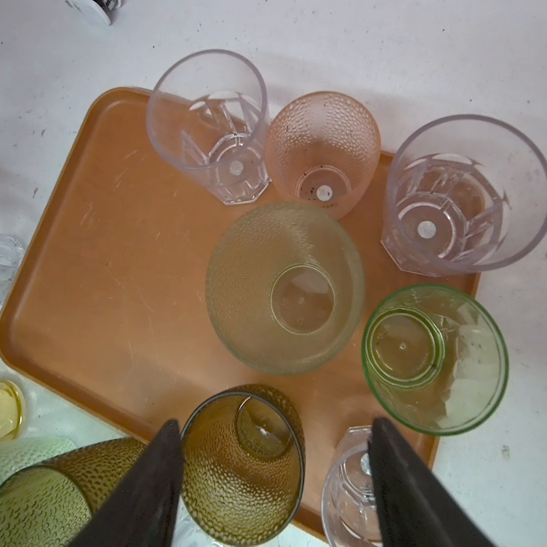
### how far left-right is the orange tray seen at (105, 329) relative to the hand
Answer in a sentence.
That's 144 millimetres left.

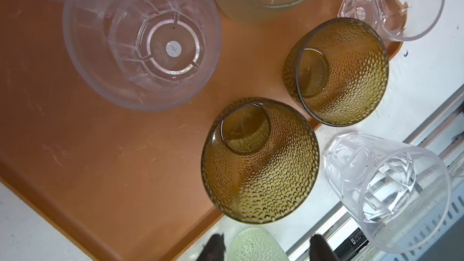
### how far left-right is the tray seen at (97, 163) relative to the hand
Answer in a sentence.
That's 154 millimetres left.

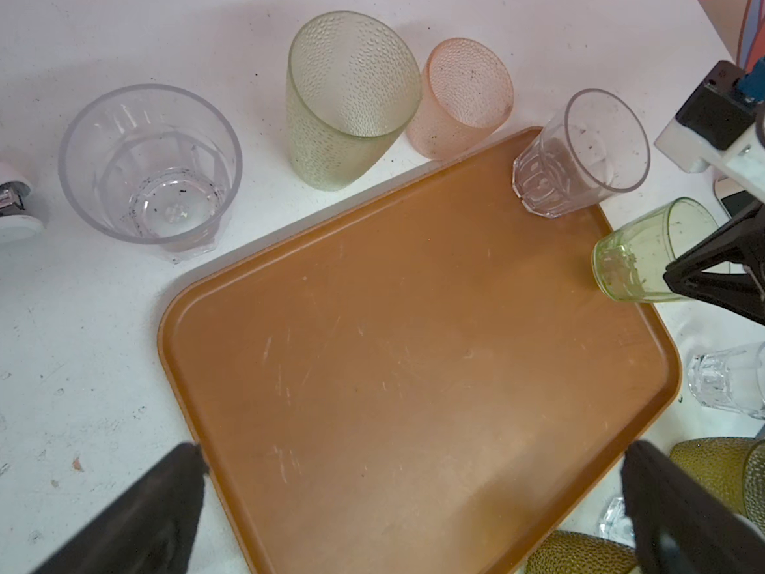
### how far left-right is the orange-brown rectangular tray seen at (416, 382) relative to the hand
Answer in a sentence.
That's 6 millimetres right.

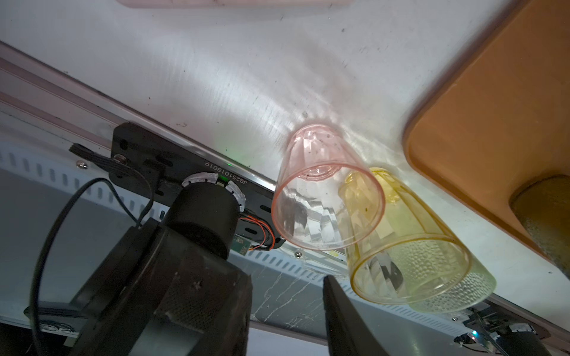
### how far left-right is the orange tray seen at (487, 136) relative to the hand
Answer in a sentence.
That's 183 millimetres right.

